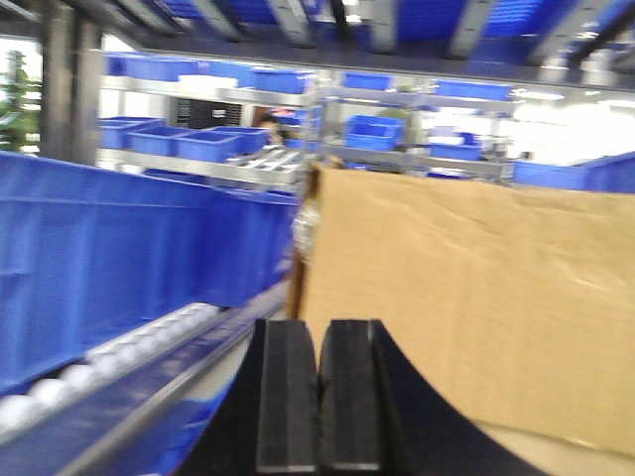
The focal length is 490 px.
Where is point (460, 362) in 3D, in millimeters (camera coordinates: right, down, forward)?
(98, 95, 328)

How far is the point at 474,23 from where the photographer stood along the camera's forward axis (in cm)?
83.6

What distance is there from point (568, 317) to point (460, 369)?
7.6cm

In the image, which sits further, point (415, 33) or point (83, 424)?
point (415, 33)

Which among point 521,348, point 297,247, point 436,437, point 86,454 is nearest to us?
point 436,437

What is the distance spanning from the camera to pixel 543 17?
877 mm

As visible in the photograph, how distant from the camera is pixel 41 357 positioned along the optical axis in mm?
372

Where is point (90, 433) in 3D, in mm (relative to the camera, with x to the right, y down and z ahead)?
(-132, 126, 290)

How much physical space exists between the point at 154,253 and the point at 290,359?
466mm

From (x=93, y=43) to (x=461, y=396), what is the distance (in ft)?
2.964

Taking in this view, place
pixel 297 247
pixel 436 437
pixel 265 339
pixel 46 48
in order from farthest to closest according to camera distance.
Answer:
pixel 46 48 → pixel 297 247 → pixel 265 339 → pixel 436 437

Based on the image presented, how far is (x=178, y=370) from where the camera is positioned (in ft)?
1.250

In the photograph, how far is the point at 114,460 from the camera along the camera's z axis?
11.44 inches

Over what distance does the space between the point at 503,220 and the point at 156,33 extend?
88.4cm

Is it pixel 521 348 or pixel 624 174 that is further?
pixel 624 174

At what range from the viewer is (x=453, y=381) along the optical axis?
329 millimetres

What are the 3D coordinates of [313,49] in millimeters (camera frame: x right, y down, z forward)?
(-4, -342, 971)

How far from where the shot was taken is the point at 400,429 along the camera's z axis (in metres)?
0.073

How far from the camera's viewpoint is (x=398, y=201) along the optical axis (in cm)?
34.4

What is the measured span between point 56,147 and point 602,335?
0.919 meters

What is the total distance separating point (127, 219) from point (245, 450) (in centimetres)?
43.1

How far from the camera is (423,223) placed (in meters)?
0.339

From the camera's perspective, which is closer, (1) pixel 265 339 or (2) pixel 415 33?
(1) pixel 265 339
